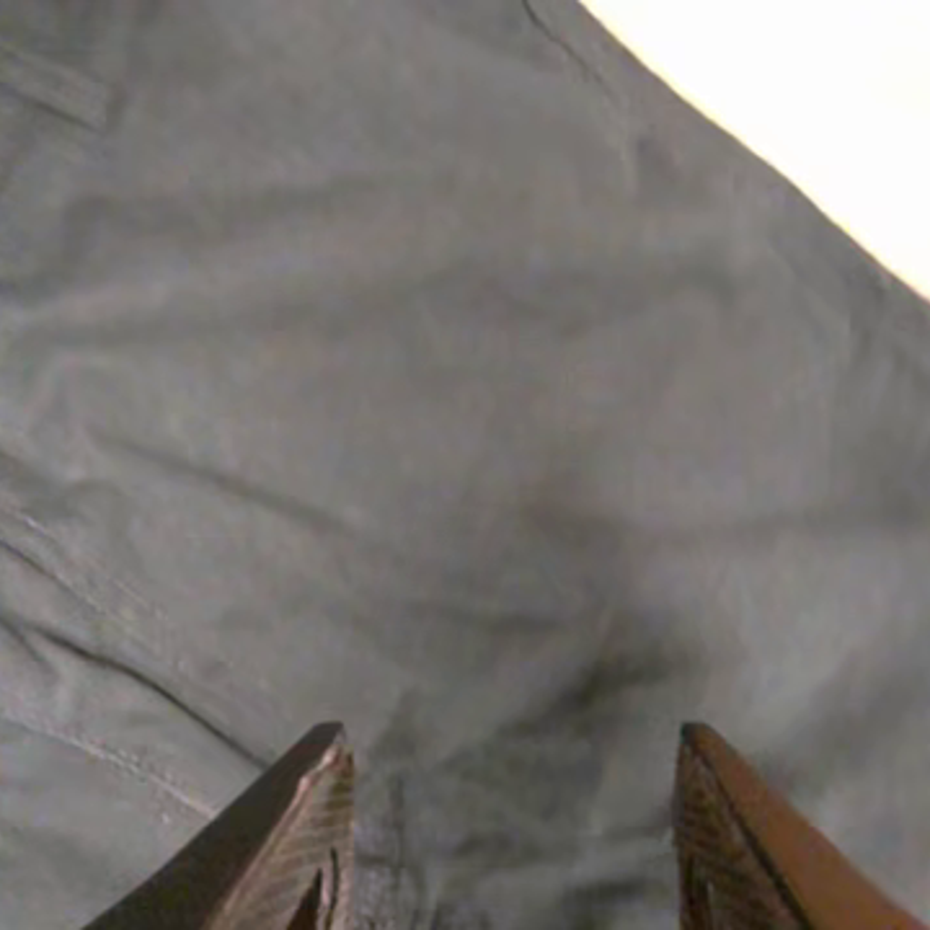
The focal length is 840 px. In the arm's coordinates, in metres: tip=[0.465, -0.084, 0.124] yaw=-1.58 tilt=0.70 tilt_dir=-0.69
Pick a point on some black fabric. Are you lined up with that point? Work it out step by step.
Black fabric: at (303, 378)
Going straight down, the gripper lands at: (265, 628)
Error right in the image ≈ 0.008 m
Error up in the image ≈ 0.066 m
Image right, in the arm's axes = (cos(yaw), sin(yaw)) = (cos(-1.58), sin(-1.58)) = (-0.009, -1.000)
Image up, in the arm's axes = (-sin(yaw), cos(yaw)) = (1.000, -0.009)
Move = error right × image right + error up × image up = 0.008 × (-0.009, -1.000) + 0.066 × (1.000, -0.009) = (0.066, -0.009) m
New position = tip + move = (0.465, -0.084) + (0.066, -0.009) = (0.531, -0.093) m
Length of the move = √(0.066² + (-0.009)²) = 0.067 m
Lined up (within 0.02 m)? 0.067 ≥ 0.02, so no
